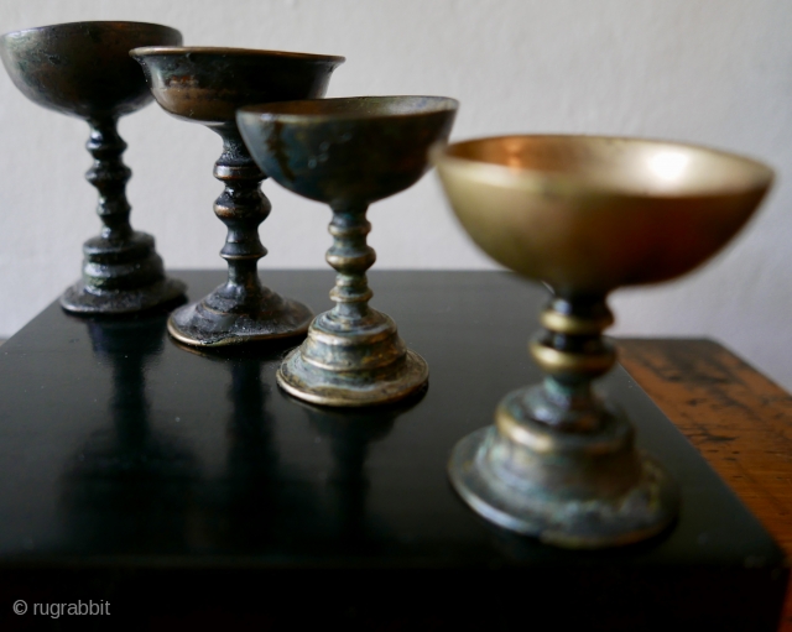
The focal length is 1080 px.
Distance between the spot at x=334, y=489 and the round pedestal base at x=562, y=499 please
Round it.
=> Just about 6 centimeters.
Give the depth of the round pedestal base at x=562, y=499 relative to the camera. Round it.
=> 24 centimeters from the camera.
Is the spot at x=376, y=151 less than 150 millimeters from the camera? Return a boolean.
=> False
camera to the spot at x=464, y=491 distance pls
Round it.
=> About 26 centimeters.
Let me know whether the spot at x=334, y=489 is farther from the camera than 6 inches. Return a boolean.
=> True
